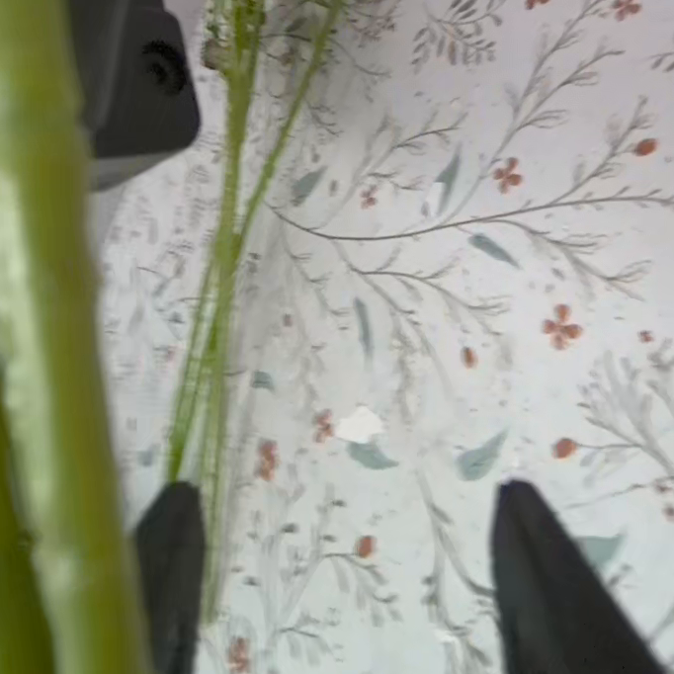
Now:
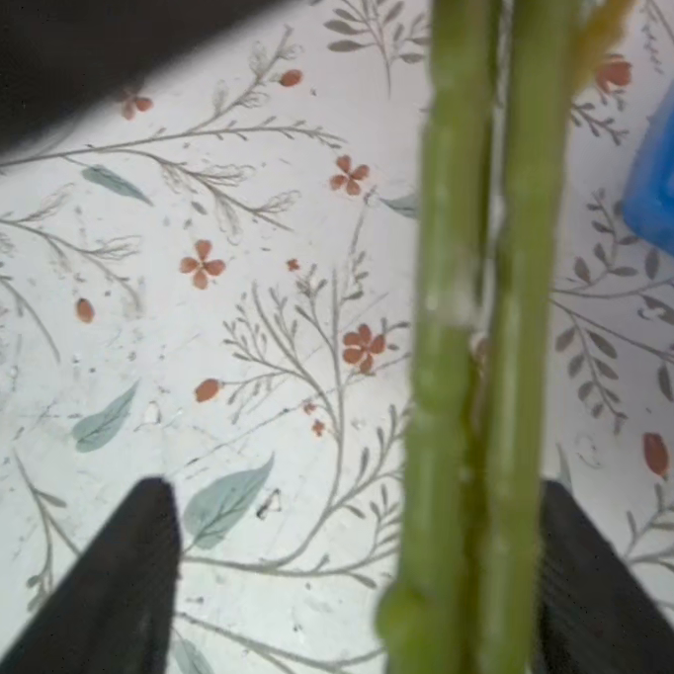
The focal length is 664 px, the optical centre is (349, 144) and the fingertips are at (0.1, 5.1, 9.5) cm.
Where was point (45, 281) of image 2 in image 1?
[442, 329]
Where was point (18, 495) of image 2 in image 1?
[419, 504]
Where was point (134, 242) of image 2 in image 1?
[506, 302]
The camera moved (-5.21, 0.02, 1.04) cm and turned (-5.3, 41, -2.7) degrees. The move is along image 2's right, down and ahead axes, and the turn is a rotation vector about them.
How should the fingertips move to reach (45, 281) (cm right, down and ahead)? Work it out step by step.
Match in image 1: (442, 329)
Lens distortion: small
Corrected for the turn = (442, 329) rotated by (5.3, -41, 2.7) degrees = (-89, 281)
Parallax in x = -89 - 45 = -134 px
Pixels from centre = -89 - 349 = -438 px
Depth = (focal length × move right - pixels from centre × move ahead) / parallax = (664 × (-5.21) - (-438) × 1.04) / (-134) = (-3459.44 - (-455.52)) / (-134) = -3003.92 / (-134) = 22.4 cm
Right of the camera ≈ -10.2 cm
Down from the camera ≈ 4.3 cm
From the fingertips = (right, down, depth) - fingertips = (-10.2, 4.3, 22.4) - (0.1, 5.1, 9.5) = (-10.3, -0.8, 12.9) cm
Would the fingertips close on that exact spot? no
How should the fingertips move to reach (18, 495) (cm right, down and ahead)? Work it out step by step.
Match in image 1: (419, 504)
Lens distortion: small
Corrected for the turn = (419, 504) rotated by (5.3, -41, 2.7) degrees = (-126, 485)
Parallax in x = -126 - 18 = -144 px
Pixels from centre = -126 - 349 = -475 px
Depth = (focal length × move right - pixels from centre × move ahead) / parallax = (664 × (-5.21) - (-475) × 1.04) / (-144) = (-3459.44 - (-494)) / (-144) = -2965.44 / (-144) = 20.6 cm
Right of the camera ≈ -10.3 cm
Down from the camera ≈ 10.2 cm
From the fingertips = (right, down, depth) - fingertips = (-10.3, 10.2, 20.6) - (0.1, 5.1, 9.5) = (-10.4, 5.1, 11.1) cm
Would the fingertips close on that exact spot? no
